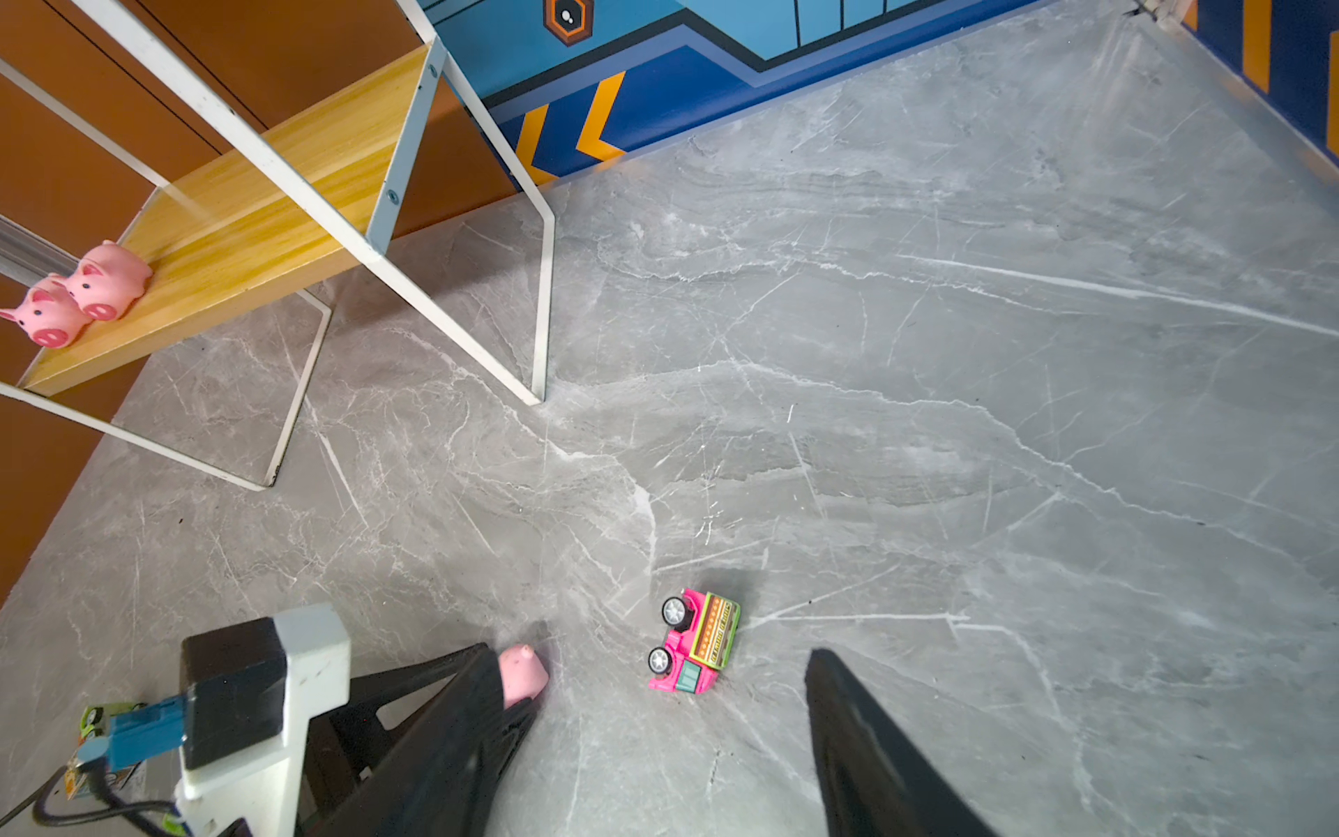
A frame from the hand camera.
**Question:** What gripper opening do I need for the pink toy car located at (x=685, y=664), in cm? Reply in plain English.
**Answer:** A gripper closing on the pink toy car located at (x=685, y=664) needs an opening of about 3.1 cm.

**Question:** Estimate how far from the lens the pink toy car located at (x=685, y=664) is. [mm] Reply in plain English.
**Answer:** Relative to the camera, the pink toy car located at (x=685, y=664) sits at a depth of 223 mm.

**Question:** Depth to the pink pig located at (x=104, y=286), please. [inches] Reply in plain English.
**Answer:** The camera sees the pink pig located at (x=104, y=286) at a depth of 11.2 in.

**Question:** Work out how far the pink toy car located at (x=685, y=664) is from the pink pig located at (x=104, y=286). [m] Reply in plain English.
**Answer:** The Euclidean distance from the pink toy car located at (x=685, y=664) to the pink pig located at (x=104, y=286) measures 0.397 m.

